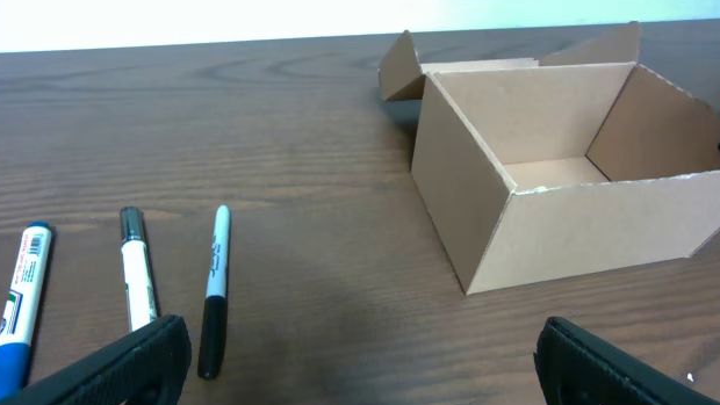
From the camera, how far is the point at x=486, y=115? Use m. Answer in JSON.
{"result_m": 0.332}
Work out how far the point at x=345, y=395 is from the camera's viewpoint. Use m. Answer in JSON.
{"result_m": 0.213}
How distant is the point at x=587, y=356 from the point at x=545, y=274? Use m. Answer in JSON.
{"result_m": 0.209}
